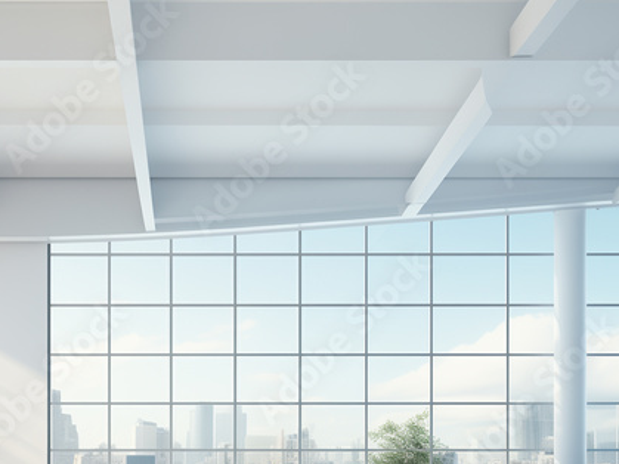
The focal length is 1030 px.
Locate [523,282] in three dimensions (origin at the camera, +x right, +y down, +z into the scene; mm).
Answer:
(6914, 1706, 34824)

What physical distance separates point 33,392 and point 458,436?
15256mm

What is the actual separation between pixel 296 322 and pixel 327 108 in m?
16.2

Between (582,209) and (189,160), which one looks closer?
(189,160)

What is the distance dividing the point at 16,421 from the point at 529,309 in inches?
707

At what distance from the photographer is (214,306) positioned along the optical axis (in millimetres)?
29055

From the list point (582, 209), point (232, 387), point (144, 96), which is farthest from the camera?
point (232, 387)

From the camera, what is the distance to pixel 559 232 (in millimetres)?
25973

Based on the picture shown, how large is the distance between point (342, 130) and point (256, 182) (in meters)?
3.74

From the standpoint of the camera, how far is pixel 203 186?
23.0 meters

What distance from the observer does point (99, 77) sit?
659 inches

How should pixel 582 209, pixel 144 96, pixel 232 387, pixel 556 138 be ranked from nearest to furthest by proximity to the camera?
pixel 144 96, pixel 556 138, pixel 582 209, pixel 232 387

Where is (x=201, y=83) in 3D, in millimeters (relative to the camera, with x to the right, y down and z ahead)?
(-1713, -2337, 16385)

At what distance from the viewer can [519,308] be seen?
110 ft

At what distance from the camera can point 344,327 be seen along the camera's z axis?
32085 millimetres

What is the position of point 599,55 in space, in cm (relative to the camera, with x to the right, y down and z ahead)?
(375, -229, 1433)

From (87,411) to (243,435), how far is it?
467 cm

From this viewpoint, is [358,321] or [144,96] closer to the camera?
[144,96]

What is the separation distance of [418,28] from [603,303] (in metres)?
22.5

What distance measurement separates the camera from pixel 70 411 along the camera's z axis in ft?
95.3

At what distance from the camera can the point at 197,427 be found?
3001cm

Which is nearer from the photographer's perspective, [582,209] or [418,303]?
[582,209]

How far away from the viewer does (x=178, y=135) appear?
63.7ft
